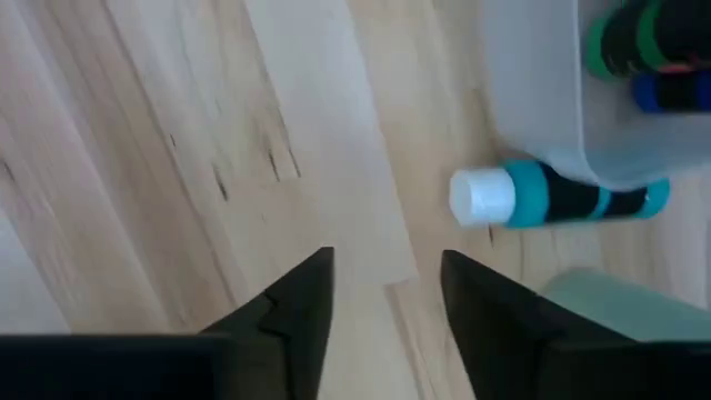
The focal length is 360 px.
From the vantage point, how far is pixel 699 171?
20.9cm

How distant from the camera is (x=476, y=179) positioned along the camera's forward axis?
17.0 centimetres

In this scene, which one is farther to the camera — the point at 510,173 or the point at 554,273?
the point at 554,273

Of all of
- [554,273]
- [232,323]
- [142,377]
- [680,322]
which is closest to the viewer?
[142,377]

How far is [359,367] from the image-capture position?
0.206 meters

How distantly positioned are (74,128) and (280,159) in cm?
9.0

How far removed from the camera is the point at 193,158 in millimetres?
168

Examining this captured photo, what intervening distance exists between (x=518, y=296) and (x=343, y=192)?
0.384 ft

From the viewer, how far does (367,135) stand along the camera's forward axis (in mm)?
177

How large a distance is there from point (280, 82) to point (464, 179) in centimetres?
9.8

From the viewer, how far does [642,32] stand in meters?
0.148

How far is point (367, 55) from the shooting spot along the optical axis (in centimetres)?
16.8

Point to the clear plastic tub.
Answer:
(533,90)

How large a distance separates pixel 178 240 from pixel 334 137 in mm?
92

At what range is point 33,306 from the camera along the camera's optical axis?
17.3 cm

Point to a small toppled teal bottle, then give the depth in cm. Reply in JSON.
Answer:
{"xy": [551, 195], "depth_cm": 16.7}

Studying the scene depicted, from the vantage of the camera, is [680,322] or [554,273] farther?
[554,273]

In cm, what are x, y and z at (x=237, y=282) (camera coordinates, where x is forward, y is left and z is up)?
(18.5, 6.0, -4.1)

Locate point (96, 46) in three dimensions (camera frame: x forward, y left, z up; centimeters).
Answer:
(15.2, 11.0, 6.7)
